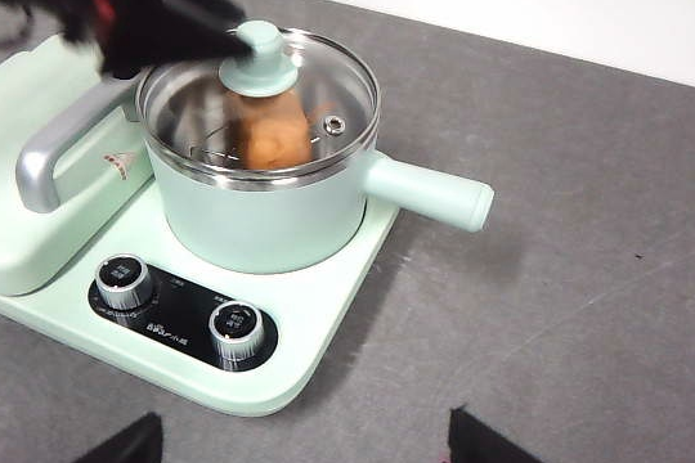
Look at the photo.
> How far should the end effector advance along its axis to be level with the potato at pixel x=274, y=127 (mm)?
280 millimetres.
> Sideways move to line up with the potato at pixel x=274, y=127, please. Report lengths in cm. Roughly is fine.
Left 2 centimetres.
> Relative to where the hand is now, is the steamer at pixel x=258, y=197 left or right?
Left.
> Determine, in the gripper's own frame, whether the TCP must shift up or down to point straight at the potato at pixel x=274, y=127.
Up.
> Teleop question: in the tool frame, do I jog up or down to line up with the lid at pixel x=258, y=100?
Up.
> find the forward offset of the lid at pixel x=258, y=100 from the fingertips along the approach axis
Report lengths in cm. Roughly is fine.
28 centimetres.
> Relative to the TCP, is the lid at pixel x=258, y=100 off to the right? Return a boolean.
False
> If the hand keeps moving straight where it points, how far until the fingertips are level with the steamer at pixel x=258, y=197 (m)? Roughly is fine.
0.24 metres.
